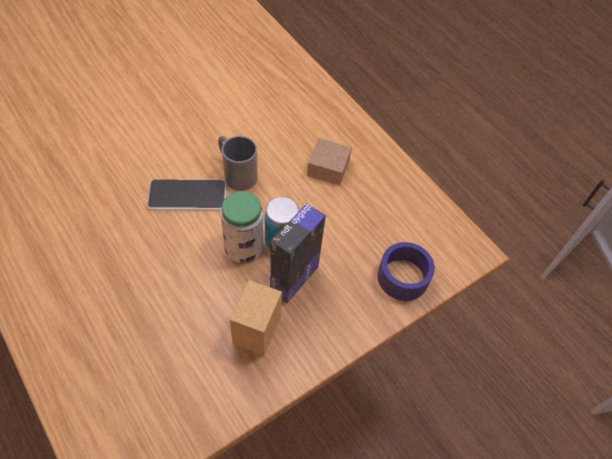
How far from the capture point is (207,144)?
1252 millimetres

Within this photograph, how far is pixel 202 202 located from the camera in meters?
1.159

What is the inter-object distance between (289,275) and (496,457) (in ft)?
3.561

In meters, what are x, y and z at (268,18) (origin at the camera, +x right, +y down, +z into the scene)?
(-0.095, -0.529, 1.489)

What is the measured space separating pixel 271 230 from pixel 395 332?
0.930 ft

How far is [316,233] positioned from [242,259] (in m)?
0.180

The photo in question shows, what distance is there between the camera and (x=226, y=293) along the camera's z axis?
1.063 meters

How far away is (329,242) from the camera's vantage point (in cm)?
113.4

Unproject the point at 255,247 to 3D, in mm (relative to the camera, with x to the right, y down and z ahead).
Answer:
(-91, 32, 1064)

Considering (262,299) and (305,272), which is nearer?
(262,299)

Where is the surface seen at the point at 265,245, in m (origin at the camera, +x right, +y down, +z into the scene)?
(-0.076, 0.030, 1.123)

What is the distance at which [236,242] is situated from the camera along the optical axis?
1037mm

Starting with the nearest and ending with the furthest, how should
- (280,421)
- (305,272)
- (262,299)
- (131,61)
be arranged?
(262,299)
(305,272)
(131,61)
(280,421)

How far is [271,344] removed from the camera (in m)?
1.014

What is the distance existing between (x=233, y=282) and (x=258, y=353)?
0.145 meters

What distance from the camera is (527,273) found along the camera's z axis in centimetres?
204.0

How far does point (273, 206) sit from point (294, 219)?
11.0 cm

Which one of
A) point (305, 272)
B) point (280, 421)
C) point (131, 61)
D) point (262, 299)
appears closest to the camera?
point (262, 299)

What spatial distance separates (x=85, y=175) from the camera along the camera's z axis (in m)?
1.190

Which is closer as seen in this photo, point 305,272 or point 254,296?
point 254,296

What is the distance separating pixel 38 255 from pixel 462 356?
1297mm

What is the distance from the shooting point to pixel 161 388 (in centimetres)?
96.3

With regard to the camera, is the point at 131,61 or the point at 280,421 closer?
the point at 131,61
